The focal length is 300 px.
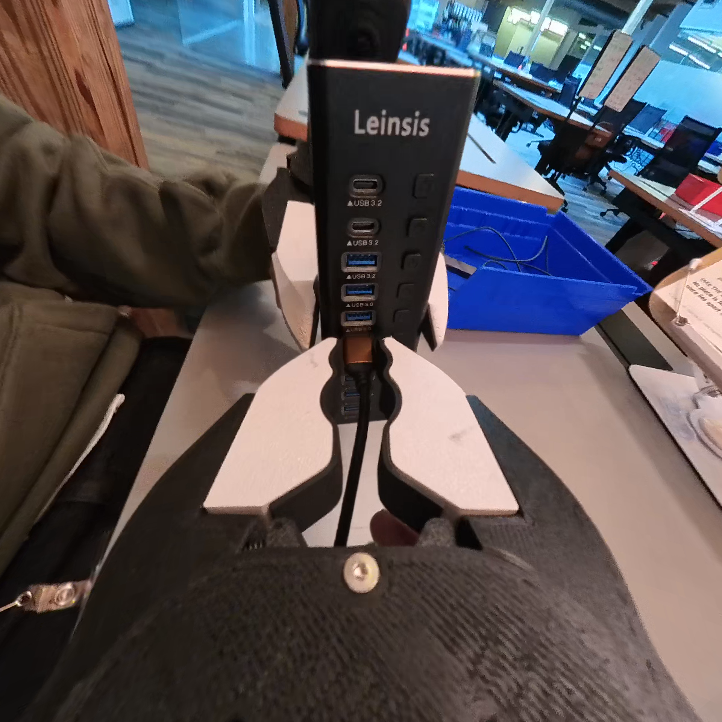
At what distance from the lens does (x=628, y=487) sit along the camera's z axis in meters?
0.314

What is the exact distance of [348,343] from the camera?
5.43 inches

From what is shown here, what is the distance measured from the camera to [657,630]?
234 millimetres

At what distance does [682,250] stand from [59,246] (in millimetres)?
2295

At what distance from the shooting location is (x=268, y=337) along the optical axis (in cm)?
31.5

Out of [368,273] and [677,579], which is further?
[677,579]

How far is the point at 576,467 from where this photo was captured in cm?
31.4

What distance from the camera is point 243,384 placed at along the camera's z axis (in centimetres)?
27.3

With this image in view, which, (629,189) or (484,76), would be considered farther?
(484,76)

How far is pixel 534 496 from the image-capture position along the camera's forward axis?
66 mm

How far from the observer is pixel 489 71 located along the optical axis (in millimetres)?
3612

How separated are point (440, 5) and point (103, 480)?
723.9cm

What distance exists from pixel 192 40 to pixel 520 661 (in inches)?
240.28

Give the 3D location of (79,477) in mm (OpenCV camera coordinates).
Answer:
(-193, 80, 208)

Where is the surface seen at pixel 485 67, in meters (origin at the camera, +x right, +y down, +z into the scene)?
(1.537, -3.623, 3.734)

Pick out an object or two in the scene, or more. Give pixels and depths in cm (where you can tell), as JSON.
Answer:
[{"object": "desk", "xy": [527, 390], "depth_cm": 36.7}, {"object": "blue bin", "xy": [547, 297], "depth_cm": 37.3}, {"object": "olive-green sleeve", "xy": [117, 234], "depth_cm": 24.9}, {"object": "copper-coloured USB plug", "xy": [357, 349], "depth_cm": 13.7}, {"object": "black cable", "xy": [353, 469]}]

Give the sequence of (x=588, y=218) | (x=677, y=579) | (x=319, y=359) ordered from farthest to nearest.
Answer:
(x=588, y=218) → (x=677, y=579) → (x=319, y=359)

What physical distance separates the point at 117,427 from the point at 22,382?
0.070m
